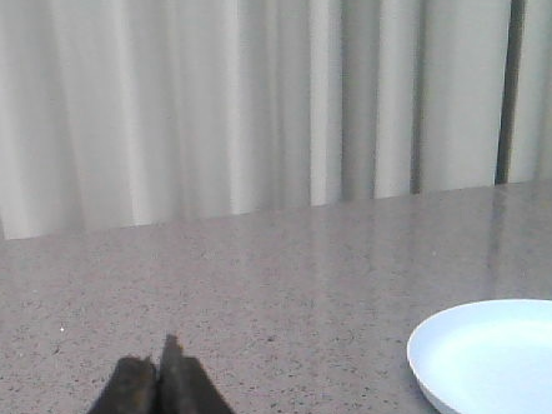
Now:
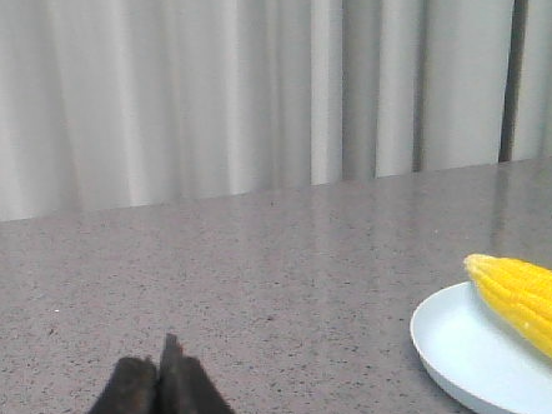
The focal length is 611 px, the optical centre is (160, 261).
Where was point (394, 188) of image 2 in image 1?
[392, 209]
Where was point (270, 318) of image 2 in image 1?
[270, 338]
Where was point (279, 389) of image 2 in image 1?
[279, 410]
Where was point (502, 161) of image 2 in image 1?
[499, 183]
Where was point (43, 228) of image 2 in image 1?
[47, 246]
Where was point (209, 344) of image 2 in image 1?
[211, 364]
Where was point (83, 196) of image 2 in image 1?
[86, 215]
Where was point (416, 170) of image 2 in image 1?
[414, 192]
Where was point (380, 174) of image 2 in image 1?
[378, 195]
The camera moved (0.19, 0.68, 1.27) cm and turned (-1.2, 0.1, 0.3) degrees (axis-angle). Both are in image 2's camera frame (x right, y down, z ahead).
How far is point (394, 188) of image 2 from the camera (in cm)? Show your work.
In image 1: (392, 209)
Lens distortion: small
With the camera's turn undone = (392, 209) rotated by (1.2, -0.1, -0.3) degrees = (391, 195)
Parallax in y = 195 - 188 = 7 px, too small to triangulate
Depth ≈ 76.0 cm
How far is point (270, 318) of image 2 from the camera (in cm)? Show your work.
In image 1: (270, 338)
Lens distortion: small
With the camera's turn undone = (270, 338) rotated by (1.2, -0.1, -0.3) degrees = (269, 324)
Parallax in y = 324 - 318 = 6 px, too small to triangulate
Depth ≈ 49.2 cm
